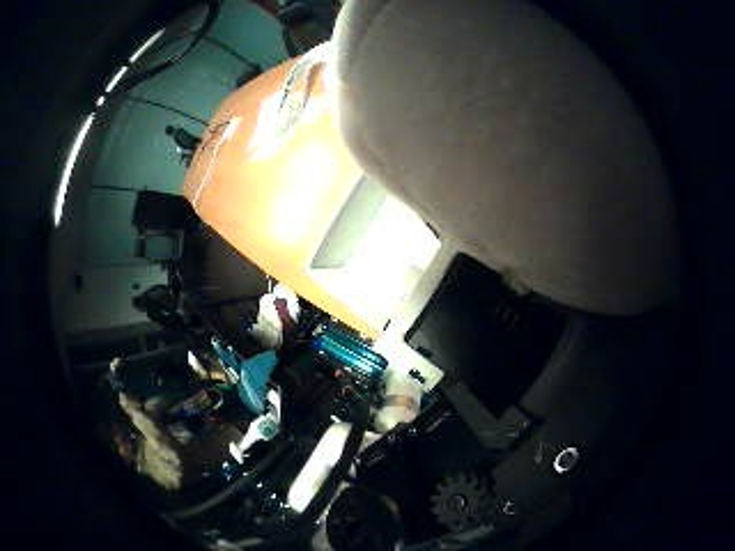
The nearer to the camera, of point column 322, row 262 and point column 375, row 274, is point column 322, row 262.
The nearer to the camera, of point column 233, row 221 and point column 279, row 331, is point column 233, row 221.
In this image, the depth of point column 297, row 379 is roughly 54.8 cm.
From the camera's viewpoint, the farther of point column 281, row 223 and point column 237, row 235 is point column 237, row 235.
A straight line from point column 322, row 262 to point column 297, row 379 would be 48.2 cm long.
